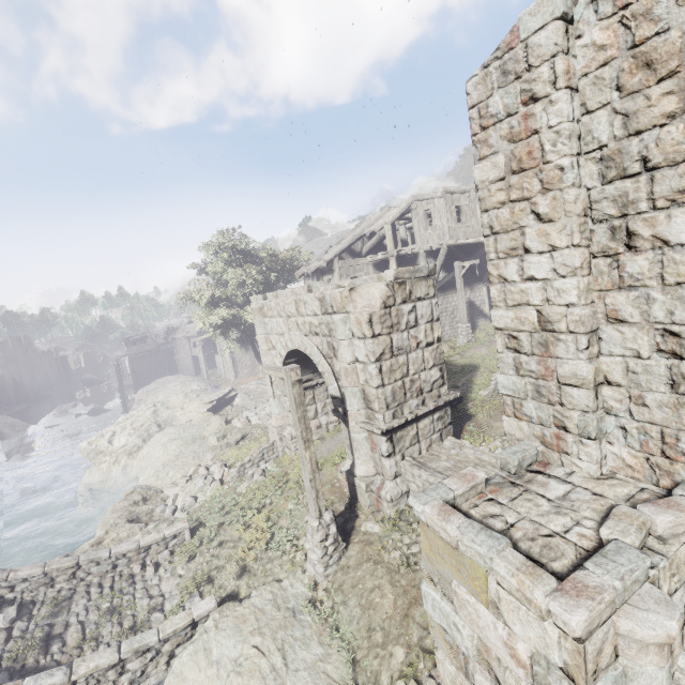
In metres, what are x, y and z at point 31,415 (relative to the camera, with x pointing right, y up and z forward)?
(-49.70, -11.72, 54.75)

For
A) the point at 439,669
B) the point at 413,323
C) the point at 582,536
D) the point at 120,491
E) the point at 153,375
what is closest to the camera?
the point at 582,536

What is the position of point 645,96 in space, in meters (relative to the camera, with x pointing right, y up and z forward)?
(3.16, 2.56, 3.57)

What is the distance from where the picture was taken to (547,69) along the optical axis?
3986 mm

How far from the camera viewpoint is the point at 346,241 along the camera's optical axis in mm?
21609

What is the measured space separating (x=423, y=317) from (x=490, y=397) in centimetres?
564

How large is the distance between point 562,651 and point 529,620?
0.28m

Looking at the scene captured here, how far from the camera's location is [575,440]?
4738 mm

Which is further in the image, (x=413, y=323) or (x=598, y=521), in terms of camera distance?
(x=413, y=323)

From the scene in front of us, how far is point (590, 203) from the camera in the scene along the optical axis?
165 inches

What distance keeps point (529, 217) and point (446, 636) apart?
18.2 feet

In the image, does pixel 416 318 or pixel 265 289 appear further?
pixel 265 289

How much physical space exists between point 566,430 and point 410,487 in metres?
4.86

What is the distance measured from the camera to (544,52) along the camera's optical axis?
3975 mm

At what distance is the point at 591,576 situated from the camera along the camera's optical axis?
2.97 metres

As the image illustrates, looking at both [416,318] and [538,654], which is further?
[416,318]

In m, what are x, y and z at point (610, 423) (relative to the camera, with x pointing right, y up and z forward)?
(3.57, -1.08, 4.57)

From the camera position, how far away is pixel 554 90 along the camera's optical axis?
3973 millimetres

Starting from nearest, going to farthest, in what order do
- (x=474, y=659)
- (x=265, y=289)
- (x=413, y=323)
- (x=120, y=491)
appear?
(x=474, y=659)
(x=413, y=323)
(x=120, y=491)
(x=265, y=289)

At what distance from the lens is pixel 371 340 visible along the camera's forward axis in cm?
819

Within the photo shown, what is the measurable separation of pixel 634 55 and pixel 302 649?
10.2 meters

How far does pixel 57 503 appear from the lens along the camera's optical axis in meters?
20.5

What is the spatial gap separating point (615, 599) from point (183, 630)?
8507 mm
